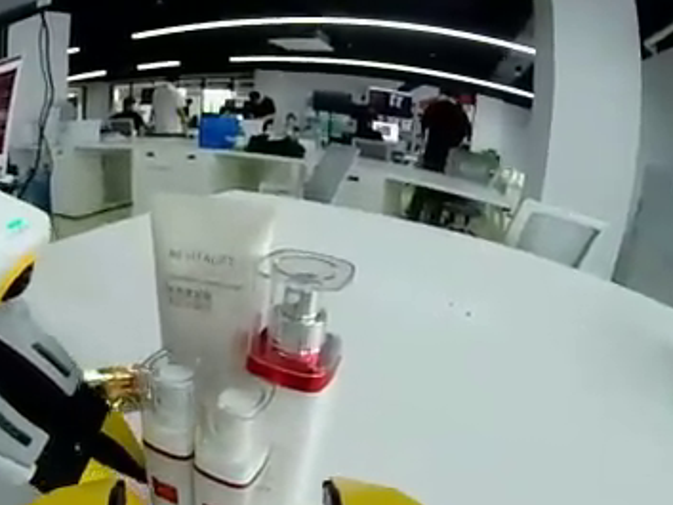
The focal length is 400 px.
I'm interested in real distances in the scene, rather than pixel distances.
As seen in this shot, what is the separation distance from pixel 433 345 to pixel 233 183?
251.4cm

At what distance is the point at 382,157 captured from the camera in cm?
388.9

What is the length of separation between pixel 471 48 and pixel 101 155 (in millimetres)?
4686

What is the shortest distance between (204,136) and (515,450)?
281.6 cm

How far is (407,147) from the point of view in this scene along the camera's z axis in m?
4.57

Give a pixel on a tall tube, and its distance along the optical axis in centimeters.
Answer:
(210, 298), 17.3 centimeters

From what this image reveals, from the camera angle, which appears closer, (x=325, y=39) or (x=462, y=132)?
(x=462, y=132)

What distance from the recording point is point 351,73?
510.7 centimetres

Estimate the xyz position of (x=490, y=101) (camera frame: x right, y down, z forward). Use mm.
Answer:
(2191, -2036, 4964)

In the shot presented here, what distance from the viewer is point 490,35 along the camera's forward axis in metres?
4.10

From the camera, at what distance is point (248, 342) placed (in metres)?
0.17

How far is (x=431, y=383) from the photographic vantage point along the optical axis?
387 millimetres

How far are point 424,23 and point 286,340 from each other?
198.39 inches

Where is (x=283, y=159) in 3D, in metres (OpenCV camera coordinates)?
(-0.320, -0.599, 2.532)

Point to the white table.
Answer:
(574, 399)

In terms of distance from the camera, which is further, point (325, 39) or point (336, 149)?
point (325, 39)

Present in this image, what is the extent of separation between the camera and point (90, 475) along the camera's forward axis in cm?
13.8

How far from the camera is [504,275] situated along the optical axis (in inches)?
31.17

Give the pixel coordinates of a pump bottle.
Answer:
(290, 399)

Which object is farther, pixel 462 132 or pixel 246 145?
pixel 462 132
